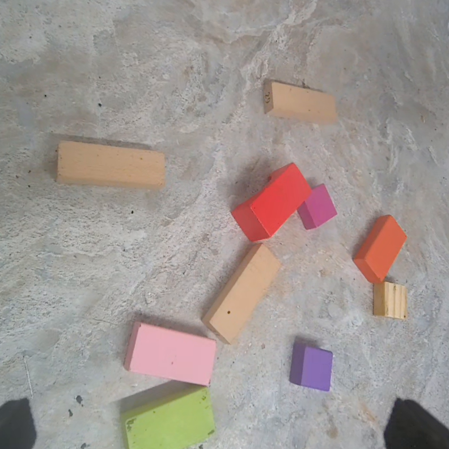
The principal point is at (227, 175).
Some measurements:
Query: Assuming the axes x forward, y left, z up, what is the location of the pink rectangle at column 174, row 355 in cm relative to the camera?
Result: (26.0, 2.5, -9.8)
